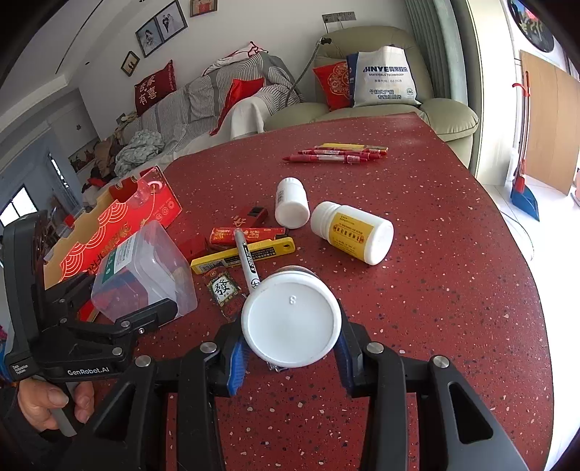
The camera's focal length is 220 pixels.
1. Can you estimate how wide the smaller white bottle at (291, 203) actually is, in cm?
About 3.0cm.
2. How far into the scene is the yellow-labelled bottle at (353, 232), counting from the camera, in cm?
Its depth is about 15.3cm.
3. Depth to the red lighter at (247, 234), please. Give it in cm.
Around 20.6cm.
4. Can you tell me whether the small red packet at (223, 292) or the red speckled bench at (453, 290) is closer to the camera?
Should be the red speckled bench.
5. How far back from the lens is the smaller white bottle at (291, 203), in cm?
I'd say 19.8cm.
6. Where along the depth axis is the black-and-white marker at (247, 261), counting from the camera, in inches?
The black-and-white marker at (247, 261) sits about 6.9in away.
